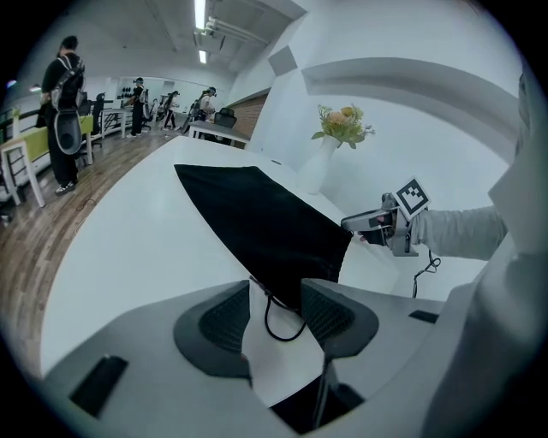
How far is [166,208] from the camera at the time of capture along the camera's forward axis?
5.96 inches

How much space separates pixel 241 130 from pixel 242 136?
70.2 cm

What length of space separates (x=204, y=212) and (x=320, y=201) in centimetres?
37.2

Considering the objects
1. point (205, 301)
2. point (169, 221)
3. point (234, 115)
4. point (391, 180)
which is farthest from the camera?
point (234, 115)

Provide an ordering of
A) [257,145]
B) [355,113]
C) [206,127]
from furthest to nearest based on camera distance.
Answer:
[206,127], [257,145], [355,113]

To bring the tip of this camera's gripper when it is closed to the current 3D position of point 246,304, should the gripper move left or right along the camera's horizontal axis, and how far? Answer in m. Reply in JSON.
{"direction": "left", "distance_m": 0.033}

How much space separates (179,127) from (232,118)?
2796 millimetres

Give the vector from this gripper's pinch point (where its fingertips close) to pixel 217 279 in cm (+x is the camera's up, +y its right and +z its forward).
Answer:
(-0.8, -6.5, 0.6)

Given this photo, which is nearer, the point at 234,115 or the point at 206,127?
the point at 206,127

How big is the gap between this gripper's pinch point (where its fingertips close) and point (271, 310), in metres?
0.039

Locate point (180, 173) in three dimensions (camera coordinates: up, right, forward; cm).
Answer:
(9.6, -20.1, 23.2)

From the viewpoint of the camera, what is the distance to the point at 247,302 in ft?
0.332

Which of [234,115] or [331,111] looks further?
[234,115]

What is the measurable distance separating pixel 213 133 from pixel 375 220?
1701 millimetres

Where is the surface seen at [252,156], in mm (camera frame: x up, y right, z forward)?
(292, -108, 578)

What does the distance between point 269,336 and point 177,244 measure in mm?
133

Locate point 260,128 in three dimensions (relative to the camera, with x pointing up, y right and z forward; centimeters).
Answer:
(81.7, -12.8, 104.0)

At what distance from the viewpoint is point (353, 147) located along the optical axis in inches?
13.71

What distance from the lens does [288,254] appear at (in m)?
0.178

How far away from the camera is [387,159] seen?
0.430 meters

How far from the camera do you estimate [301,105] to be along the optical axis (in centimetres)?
82.6

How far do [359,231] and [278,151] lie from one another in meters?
0.975

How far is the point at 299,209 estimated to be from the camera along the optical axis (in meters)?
0.299

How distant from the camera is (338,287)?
8.5 centimetres

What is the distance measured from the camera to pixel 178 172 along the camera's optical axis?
0.230 metres

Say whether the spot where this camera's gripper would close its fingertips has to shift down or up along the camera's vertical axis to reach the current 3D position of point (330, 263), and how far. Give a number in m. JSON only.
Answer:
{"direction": "down", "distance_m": 0.023}
